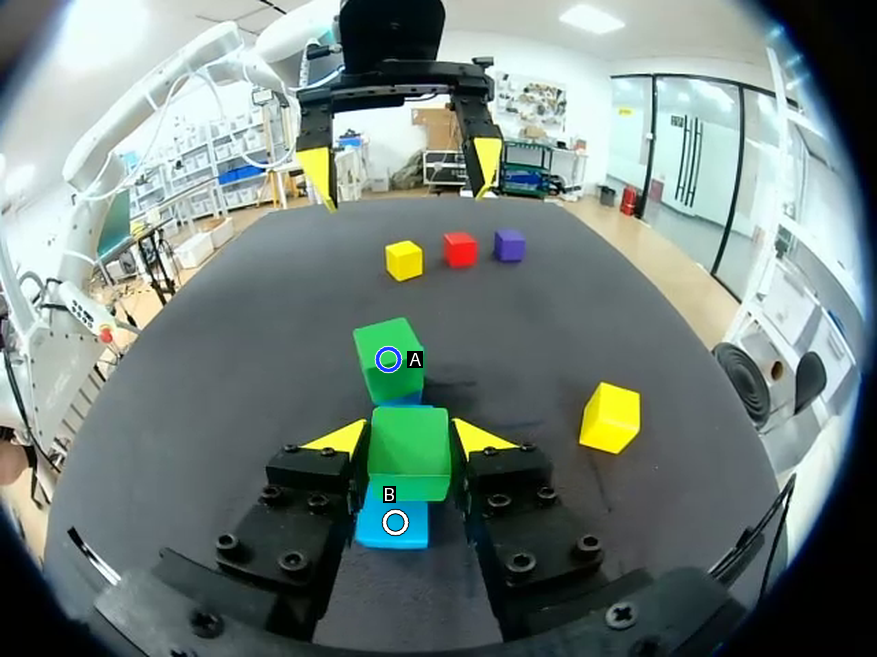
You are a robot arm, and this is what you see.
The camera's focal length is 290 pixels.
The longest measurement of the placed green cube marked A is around 42 mm.
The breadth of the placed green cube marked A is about 30 mm.
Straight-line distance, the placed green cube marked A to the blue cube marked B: 76 mm.
